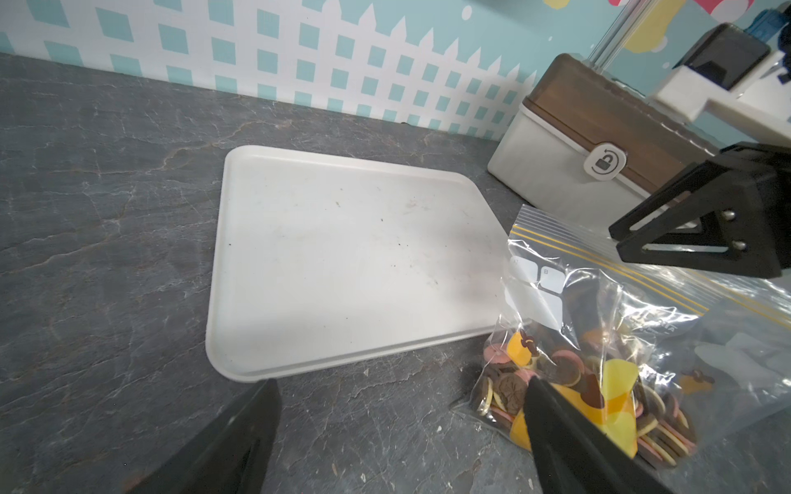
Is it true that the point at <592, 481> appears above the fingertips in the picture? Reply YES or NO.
NO.

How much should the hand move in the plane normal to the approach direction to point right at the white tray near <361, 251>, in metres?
Aligning the claw with the white tray near <361, 251> in gripper coordinates takes 0.04 metres left and 0.07 metres down.

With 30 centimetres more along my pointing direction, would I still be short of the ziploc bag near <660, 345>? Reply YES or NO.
NO

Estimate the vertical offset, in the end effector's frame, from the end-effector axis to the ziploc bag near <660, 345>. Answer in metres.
The up/down offset of the ziploc bag near <660, 345> from the tool axis, in the end effector's frame, is 0.12 metres down.

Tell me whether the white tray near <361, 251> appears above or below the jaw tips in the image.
In the image, the white tray near <361, 251> is above the jaw tips.

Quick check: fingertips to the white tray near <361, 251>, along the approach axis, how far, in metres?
Depth-wise, along the approach, the white tray near <361, 251> lies in front of the fingers by 0.22 metres.

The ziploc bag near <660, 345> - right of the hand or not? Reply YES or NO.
YES

